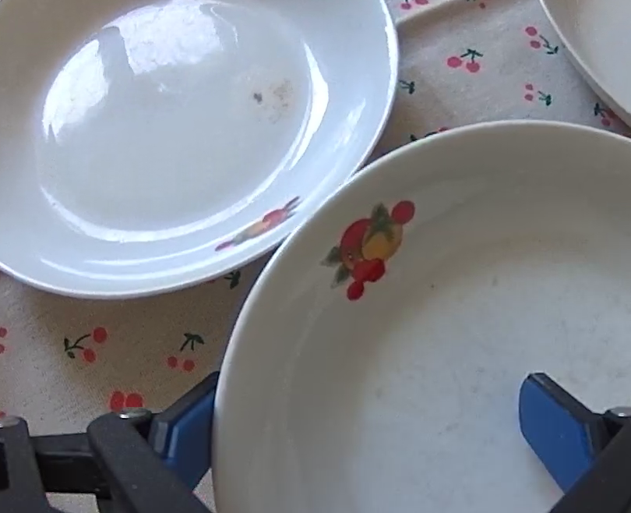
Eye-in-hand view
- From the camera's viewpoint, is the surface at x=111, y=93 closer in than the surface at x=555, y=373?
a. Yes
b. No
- b
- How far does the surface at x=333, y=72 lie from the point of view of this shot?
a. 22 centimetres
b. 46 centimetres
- a
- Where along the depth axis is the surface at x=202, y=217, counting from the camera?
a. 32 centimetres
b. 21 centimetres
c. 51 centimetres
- b
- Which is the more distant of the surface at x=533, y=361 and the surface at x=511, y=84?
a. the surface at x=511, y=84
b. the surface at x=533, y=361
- a
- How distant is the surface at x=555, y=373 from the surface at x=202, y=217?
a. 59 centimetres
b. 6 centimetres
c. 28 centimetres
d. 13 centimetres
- d
